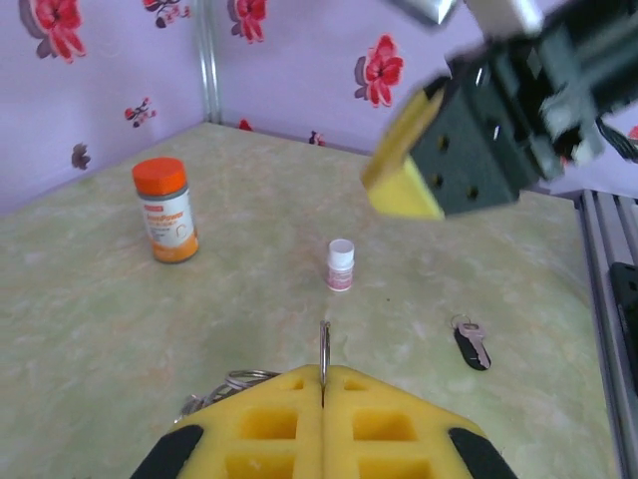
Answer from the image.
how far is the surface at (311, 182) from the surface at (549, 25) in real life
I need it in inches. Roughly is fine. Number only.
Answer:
19
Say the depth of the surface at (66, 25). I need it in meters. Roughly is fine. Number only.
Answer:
0.55
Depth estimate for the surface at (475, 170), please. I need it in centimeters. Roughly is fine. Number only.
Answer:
18
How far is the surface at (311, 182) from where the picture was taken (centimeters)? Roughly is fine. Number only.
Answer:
62
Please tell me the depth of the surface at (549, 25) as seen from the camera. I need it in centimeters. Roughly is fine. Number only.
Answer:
16
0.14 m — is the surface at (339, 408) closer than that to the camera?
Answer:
yes
